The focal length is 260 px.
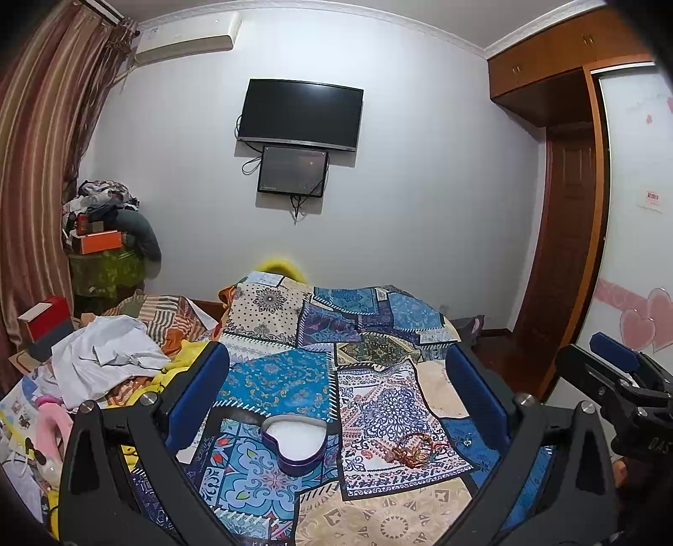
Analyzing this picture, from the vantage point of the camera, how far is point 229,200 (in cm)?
150.2

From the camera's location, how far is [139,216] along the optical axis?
125.0 cm

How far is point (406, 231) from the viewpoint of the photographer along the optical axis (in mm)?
1694

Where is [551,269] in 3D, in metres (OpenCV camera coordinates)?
(1.728, -0.008, 1.563)

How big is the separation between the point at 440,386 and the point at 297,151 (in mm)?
1408

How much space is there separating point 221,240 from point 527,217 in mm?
2437

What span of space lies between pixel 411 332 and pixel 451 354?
0.76 m

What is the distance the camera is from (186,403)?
0.07 metres

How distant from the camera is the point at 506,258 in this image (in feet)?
6.09

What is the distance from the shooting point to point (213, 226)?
1.53 m

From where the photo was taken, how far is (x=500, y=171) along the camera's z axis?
1651mm

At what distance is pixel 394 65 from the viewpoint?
1.36 metres

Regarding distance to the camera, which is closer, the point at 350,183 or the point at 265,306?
the point at 265,306

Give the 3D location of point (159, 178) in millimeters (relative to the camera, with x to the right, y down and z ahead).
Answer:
(-1220, -634, 1379)

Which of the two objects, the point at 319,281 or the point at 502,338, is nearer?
the point at 319,281

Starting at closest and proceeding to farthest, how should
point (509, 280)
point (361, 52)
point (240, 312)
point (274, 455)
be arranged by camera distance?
1. point (274, 455)
2. point (240, 312)
3. point (361, 52)
4. point (509, 280)

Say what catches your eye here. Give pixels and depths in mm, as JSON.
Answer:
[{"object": "patchwork bedspread", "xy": [277, 382], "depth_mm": 455}, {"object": "heart-shaped box", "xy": [294, 440], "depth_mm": 311}]

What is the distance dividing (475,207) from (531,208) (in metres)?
0.69
